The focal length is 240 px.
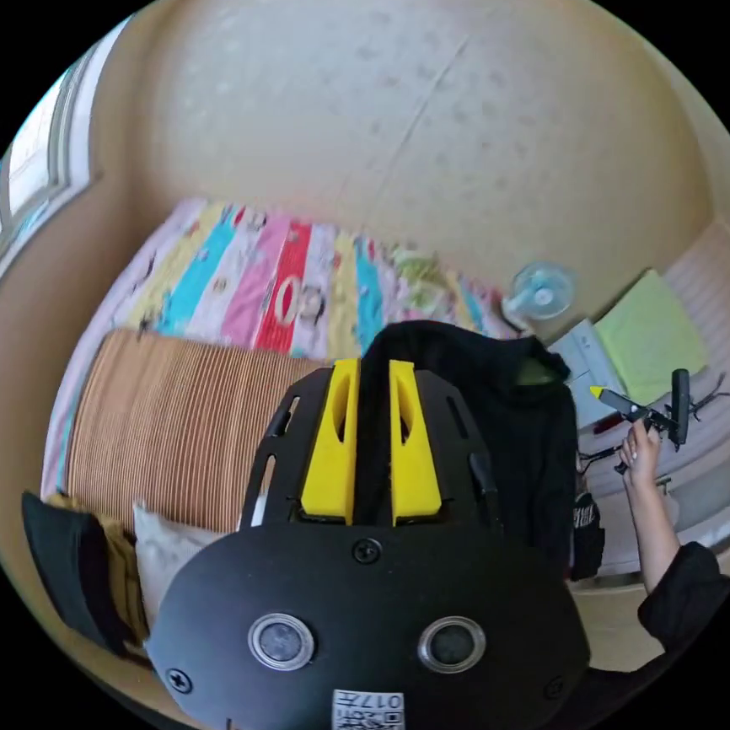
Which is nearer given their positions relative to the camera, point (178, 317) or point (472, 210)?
point (178, 317)

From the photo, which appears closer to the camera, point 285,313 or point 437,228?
point 285,313

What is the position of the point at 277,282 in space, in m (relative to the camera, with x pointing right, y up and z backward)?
(-0.322, 0.299, -0.809)

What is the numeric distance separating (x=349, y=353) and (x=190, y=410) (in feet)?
1.591

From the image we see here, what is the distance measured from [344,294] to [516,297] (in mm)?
1078

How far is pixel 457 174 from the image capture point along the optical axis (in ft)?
2.853

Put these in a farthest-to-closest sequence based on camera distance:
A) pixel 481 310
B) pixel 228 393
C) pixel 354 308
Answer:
pixel 481 310
pixel 354 308
pixel 228 393

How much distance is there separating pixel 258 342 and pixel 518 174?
1.421 metres

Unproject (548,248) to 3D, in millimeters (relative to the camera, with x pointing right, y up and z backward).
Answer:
(1184, 770, -1145)

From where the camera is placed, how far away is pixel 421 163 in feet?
2.759

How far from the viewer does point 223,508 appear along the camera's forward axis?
0.423 meters

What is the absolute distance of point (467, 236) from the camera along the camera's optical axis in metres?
1.158

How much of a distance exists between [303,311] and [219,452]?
508 mm

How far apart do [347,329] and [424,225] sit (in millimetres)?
785

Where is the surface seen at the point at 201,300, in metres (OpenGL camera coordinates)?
(-0.537, 0.209, -0.656)

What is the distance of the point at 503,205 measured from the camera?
970 millimetres

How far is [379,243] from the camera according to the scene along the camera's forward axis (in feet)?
3.873

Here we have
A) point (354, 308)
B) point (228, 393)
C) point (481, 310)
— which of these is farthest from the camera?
point (481, 310)

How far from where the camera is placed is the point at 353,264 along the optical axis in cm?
102.2

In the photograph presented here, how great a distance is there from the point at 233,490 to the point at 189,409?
0.225 meters

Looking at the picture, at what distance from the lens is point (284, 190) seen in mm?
930

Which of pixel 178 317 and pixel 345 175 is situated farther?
pixel 345 175

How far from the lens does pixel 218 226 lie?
845mm
